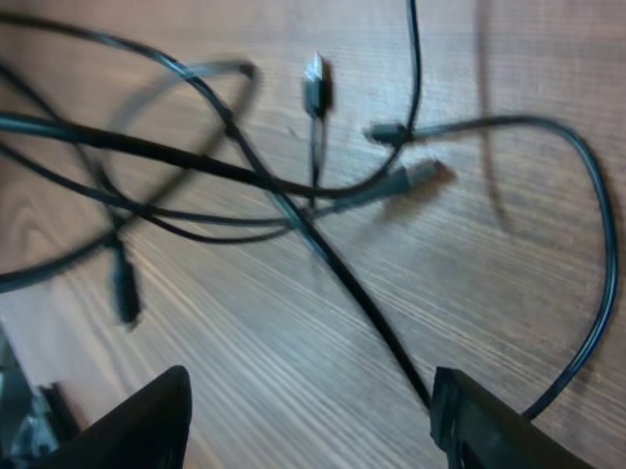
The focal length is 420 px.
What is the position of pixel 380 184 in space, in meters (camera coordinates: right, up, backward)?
(0.033, 0.024, -0.205)

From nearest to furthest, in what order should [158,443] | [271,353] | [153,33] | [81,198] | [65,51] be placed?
[158,443], [271,353], [153,33], [81,198], [65,51]

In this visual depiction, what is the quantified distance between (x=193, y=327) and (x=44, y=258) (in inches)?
13.81

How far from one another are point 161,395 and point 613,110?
0.164 m

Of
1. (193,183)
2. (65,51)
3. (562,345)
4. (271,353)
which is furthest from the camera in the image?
(65,51)

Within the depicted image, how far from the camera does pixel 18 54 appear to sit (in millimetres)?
681

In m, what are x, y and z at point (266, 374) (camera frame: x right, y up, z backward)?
(-0.028, -0.084, -0.253)

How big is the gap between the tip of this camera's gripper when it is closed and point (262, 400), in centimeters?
17.6

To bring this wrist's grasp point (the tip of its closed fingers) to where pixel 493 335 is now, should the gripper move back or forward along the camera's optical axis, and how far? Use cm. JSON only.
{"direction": "forward", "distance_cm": 7.2}

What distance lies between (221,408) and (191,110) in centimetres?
21.9

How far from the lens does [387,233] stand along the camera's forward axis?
0.202 metres

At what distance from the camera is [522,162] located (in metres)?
0.163

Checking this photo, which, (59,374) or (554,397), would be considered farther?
(59,374)

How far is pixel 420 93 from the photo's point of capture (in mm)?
194

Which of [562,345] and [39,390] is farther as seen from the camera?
[39,390]

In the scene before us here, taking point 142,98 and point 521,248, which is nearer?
point 521,248

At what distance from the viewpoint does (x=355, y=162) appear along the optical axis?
21.7 centimetres

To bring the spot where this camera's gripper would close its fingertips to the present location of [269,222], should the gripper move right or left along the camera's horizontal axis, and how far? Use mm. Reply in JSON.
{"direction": "left", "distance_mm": 27}

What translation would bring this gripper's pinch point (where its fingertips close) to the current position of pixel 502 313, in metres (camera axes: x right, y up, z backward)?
(0.074, 0.004, -0.070)

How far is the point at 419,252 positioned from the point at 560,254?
57 mm

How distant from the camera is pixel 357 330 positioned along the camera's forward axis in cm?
21.1

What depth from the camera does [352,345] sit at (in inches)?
8.35

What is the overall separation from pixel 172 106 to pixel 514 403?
316 mm

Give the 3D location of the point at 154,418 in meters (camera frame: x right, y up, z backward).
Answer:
(-0.028, -0.032, -0.074)

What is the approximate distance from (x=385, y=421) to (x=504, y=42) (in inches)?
6.86

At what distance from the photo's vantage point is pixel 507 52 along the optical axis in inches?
6.63

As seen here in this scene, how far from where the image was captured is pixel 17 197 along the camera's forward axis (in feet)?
2.127
